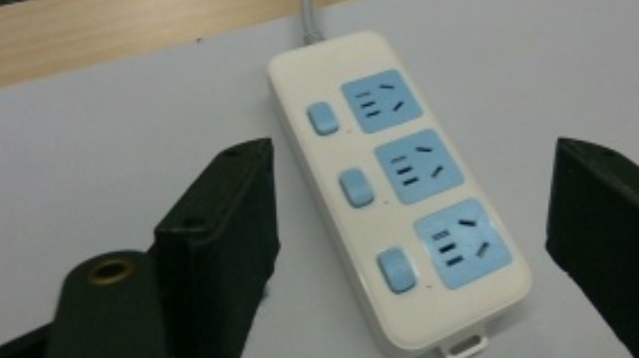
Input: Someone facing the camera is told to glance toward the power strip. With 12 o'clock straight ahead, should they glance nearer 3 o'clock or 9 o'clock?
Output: 9 o'clock
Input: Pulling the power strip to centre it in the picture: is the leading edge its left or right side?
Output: left
